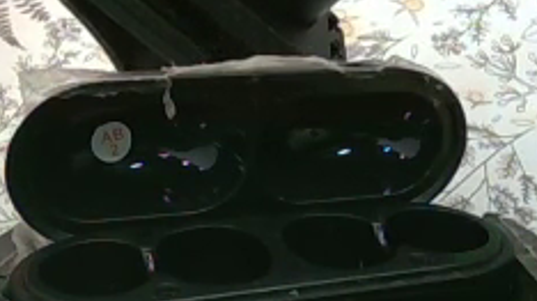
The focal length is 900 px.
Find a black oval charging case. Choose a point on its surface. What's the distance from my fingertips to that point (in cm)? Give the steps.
Where the fingertips would meet: pixel (278, 237), depth ~ 14.9 cm
Black oval charging case: pixel (251, 279), depth ~ 11.3 cm
Forward = object depth - fingertip depth = 11.3 - 14.9 = -3.6 cm
Right of the fingertips ~ -0.3 cm
Down from the fingertips ~ 0.1 cm
Straight-line distance = sqrt(forward**2 + right**2 + down**2) = sqrt((-3.6)**2 + (-0.3)**2 + 0.1**2) = 3.6 cm
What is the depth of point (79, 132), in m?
0.116
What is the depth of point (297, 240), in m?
0.119
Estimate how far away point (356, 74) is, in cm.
12.8
